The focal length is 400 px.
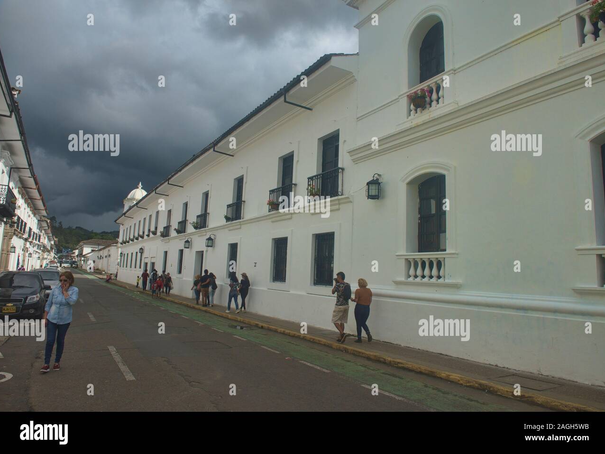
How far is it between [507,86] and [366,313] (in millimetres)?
5712

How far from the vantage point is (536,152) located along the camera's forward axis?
716 centimetres

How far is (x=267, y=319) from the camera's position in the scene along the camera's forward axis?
45.5ft

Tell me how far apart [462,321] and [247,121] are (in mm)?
11771

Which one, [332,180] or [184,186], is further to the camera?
[184,186]

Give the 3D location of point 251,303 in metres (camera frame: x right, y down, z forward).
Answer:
(-2.08, 3.11, 16.21)

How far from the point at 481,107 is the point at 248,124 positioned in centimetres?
1037

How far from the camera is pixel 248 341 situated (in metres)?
9.84

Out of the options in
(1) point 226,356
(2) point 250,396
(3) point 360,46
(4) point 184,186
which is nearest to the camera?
(2) point 250,396

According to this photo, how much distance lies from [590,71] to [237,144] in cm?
1497

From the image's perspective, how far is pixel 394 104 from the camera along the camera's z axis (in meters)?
10.4

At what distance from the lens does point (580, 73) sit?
6.63 metres

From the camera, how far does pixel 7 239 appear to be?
2569 cm

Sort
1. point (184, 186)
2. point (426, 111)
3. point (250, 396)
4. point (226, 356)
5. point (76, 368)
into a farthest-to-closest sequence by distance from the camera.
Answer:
point (184, 186)
point (426, 111)
point (226, 356)
point (76, 368)
point (250, 396)

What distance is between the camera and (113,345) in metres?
8.54

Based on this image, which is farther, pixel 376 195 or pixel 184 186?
pixel 184 186

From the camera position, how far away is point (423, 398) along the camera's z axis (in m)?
5.57

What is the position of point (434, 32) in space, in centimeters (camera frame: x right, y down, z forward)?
(335, -494, 1007)

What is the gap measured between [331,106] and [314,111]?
3.60ft

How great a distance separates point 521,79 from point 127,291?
27.9 meters

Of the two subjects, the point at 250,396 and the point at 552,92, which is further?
the point at 552,92

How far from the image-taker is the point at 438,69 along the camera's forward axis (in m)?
9.85

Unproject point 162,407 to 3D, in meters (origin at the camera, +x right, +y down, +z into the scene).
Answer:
(-1.63, 2.10, 4.65)
